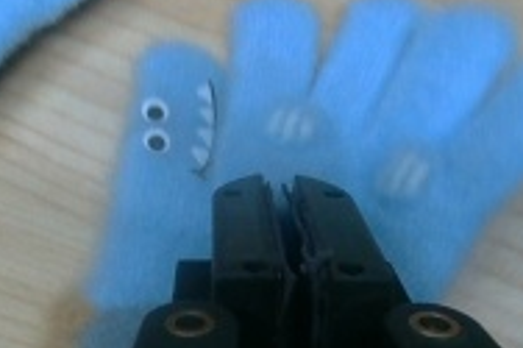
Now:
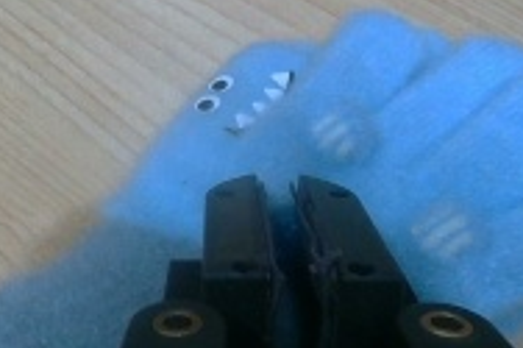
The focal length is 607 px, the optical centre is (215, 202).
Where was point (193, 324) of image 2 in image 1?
on the gripper
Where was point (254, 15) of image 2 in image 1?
out of view
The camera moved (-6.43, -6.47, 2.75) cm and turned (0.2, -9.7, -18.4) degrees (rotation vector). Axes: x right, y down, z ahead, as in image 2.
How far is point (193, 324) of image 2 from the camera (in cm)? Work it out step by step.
In image 1: it moves with the camera, so can't triangulate
Estimated depth ≈ 7.1 cm
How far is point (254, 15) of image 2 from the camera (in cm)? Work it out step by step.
In image 1: out of view, so can't triangulate
Estimated depth ≈ 15.7 cm
